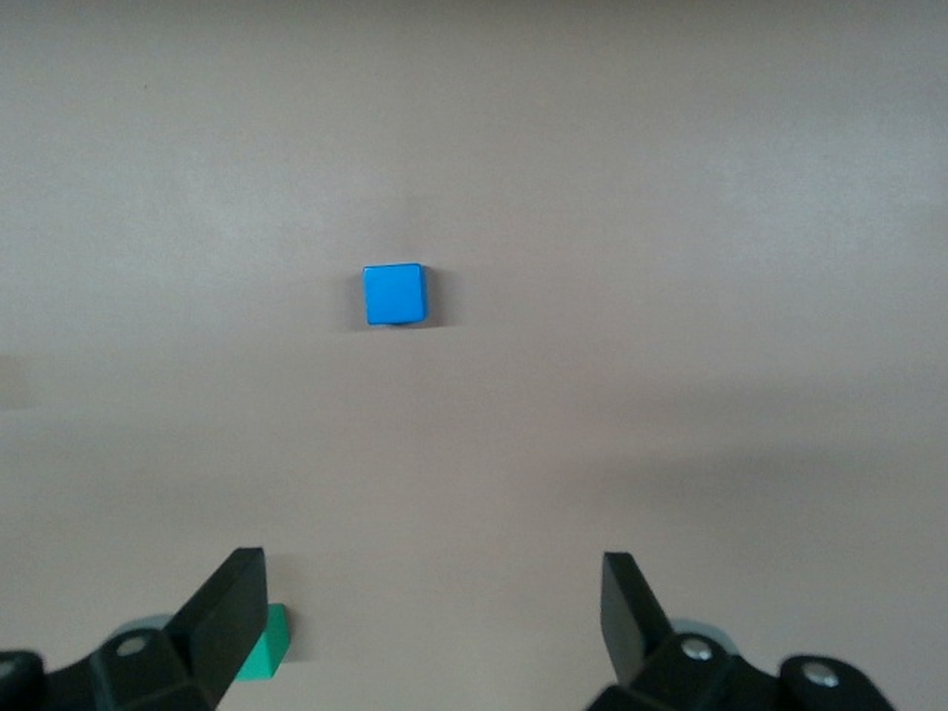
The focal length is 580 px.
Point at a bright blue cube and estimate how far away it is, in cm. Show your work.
Location: (396, 292)
Opposite edges: (364, 296), (425, 292)
Apparent size = √((425 - 364)² + (296 - 292)²) = 61 px
Real size ≈ 5.1 cm
Depth = focal length × real size / apparent size = 580 × 5.1 / 61 = 48.5 cm
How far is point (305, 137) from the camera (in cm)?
51.5
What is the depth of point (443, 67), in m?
0.506
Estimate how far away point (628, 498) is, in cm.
55.9
